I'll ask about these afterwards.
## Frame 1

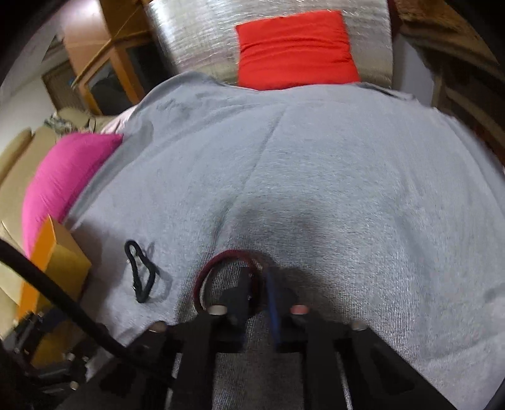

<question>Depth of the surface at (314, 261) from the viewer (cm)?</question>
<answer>12.8 centimetres</answer>
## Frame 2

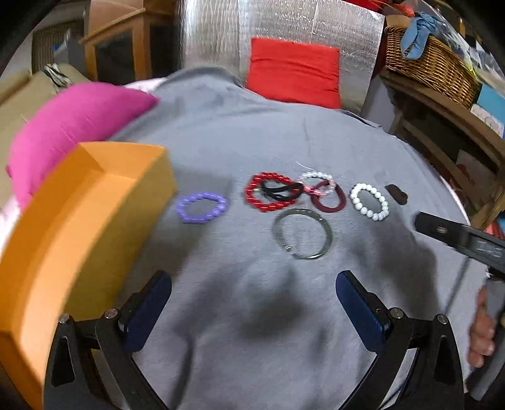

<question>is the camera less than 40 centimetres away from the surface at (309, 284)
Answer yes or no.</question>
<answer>yes</answer>
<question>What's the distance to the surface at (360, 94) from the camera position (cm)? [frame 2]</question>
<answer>72.8 centimetres</answer>
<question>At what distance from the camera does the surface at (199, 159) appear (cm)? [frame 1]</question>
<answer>25.1 centimetres</answer>
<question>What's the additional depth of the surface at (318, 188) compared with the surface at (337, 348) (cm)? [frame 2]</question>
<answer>12.1 centimetres</answer>
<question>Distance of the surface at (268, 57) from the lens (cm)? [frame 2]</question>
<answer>62.0 centimetres</answer>
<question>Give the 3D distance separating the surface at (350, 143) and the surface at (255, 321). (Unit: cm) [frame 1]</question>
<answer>21.3 centimetres</answer>
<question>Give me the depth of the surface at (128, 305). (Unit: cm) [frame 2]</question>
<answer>6.7 centimetres</answer>
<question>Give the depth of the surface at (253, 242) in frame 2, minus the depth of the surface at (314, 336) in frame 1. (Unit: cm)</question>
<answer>12.8 centimetres</answer>
